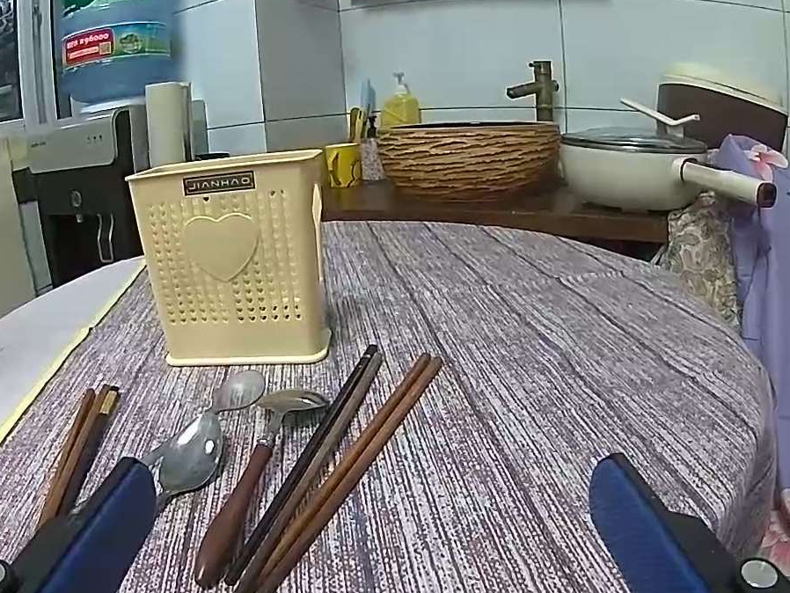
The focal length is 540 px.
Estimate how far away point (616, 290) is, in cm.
51.6
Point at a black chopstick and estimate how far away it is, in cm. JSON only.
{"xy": [284, 494], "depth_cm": 26.3}
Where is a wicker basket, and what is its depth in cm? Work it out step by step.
Pixel: (436, 160)
Edge pixels: (468, 124), (470, 199)
Span in the image = √((470 − 468)² + (199 − 124)²) = 75 px
Real span ≈ 13.8 cm
Depth = focal length × real span ÷ span in the image = 540 × 13.8 ÷ 75 = 99.4 cm
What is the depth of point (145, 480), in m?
0.10
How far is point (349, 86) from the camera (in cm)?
139.4
